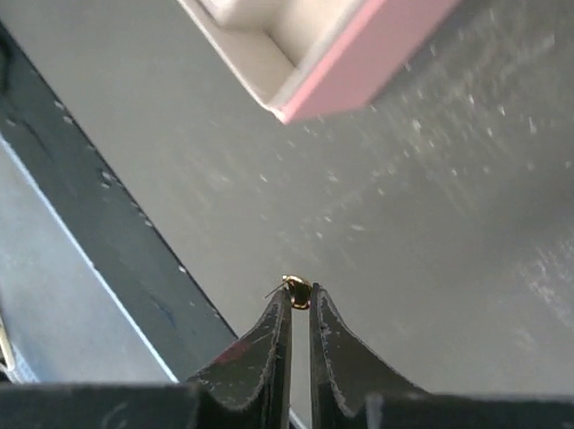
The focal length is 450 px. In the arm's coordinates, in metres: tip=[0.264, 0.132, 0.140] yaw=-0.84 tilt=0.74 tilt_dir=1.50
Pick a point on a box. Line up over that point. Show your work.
Box: pixel (312, 33)
Spot straight below the gripper: (429, 204)
Error right in the picture ≈ -0.052 m
Error up in the picture ≈ 0.087 m
Picture right, in the arm's axes = (cos(yaw), sin(yaw)) = (cos(-0.84), sin(-0.84)) = (0.667, -0.745)
Picture up, in the arm's axes = (-sin(yaw), cos(yaw)) = (0.745, 0.667)
Move = error right × picture right + error up × picture up = -0.052 × (0.667, -0.745) + 0.087 × (0.745, 0.667) = (0.030, 0.097) m
Goal = tip + move = (0.264, 0.132) + (0.030, 0.097) = (0.294, 0.229) m
Distance to move = √(0.030² + 0.097²) = 0.102 m
Already lined up (within 0.02 m)? 0.102 ≥ 0.02, so no
